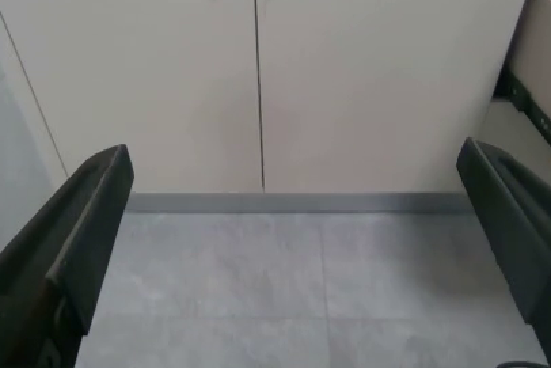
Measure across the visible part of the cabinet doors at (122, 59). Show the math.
True size: about 40.5 cm
Opposite edges: (19, 59), (255, 59)
Size in pixels = 255 - 19 = 236 px
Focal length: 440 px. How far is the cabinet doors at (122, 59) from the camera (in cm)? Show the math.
Distance = focal length * true size / size in pixels = 440 * 40.5 / 236 = 75.5 cm
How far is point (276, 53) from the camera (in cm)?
75.0
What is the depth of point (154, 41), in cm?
73.4
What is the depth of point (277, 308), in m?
0.872
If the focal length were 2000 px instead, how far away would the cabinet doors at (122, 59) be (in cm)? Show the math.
Distance = focal length * true size / size in pixels = 2000 * 40.5 / 236 = 343.2 cm
